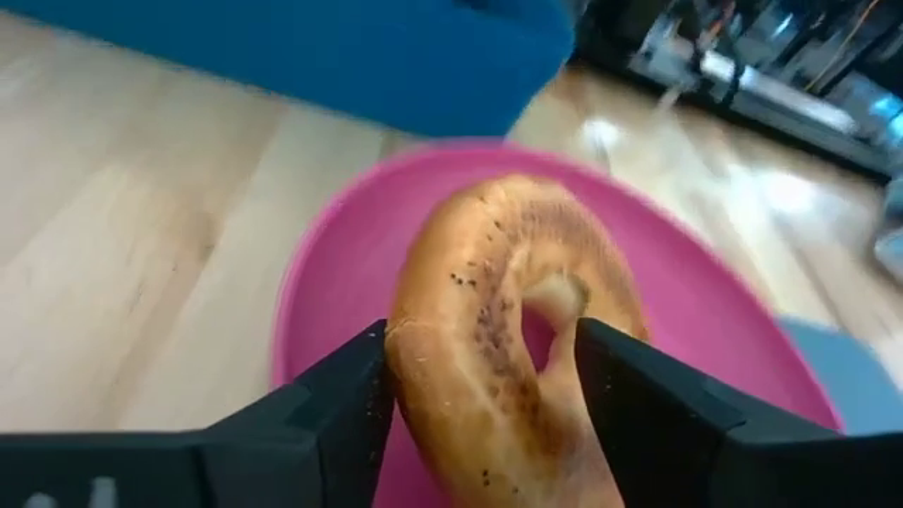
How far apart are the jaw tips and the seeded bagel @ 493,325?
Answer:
Something like 1.4cm.
